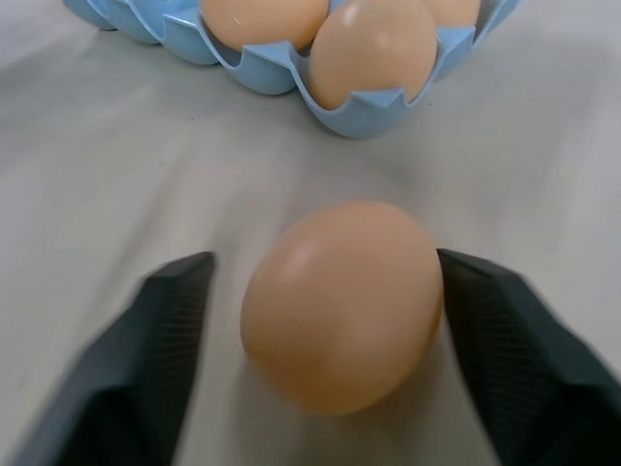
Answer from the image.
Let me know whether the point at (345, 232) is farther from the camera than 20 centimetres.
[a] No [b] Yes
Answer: [a]
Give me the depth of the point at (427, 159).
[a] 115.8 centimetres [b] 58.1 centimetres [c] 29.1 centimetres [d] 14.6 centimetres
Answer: [d]
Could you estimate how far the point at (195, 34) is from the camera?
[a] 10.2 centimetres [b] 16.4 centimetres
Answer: [b]
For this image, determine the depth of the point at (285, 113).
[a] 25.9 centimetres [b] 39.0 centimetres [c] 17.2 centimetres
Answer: [c]
